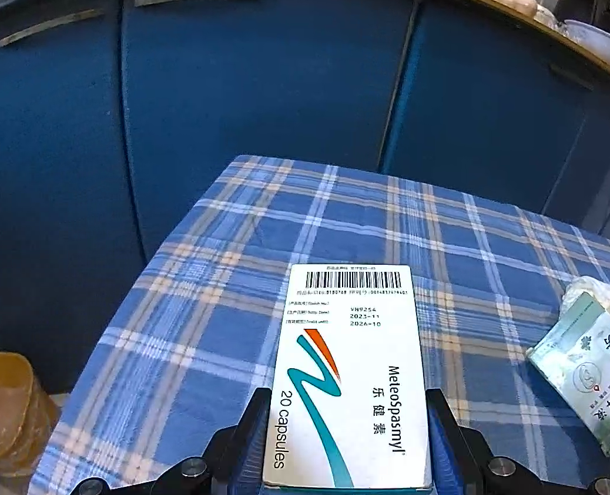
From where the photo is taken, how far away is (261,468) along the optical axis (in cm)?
8.8

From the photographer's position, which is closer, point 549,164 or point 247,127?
point 247,127

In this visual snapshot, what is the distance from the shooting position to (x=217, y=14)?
0.37 m

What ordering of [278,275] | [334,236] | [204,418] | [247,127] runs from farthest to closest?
[247,127]
[334,236]
[278,275]
[204,418]

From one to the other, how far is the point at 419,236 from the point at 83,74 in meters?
0.44

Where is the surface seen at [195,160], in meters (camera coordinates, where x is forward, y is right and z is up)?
(0.480, -0.152, 0.123)

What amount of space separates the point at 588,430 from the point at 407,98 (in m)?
0.48

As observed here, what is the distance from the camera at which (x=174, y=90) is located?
41.3 centimetres

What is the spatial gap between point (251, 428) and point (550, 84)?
730 mm

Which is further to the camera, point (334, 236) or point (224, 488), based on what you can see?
point (334, 236)

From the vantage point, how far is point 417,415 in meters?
0.10

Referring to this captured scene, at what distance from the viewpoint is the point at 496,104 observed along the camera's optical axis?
530 millimetres

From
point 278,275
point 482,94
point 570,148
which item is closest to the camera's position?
point 278,275

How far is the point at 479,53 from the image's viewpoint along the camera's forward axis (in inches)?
18.30

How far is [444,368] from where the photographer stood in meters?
0.19

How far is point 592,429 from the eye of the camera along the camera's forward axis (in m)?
0.13

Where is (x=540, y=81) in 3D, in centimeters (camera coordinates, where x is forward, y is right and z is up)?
(51.1, 40.8, 32.5)

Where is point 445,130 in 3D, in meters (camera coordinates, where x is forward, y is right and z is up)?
(0.544, 0.223, 0.200)

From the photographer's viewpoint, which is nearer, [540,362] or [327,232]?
[540,362]

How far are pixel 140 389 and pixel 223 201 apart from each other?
189 millimetres

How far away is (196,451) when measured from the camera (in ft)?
0.46

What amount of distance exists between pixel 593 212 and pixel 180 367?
109.4 centimetres

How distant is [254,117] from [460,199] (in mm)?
283
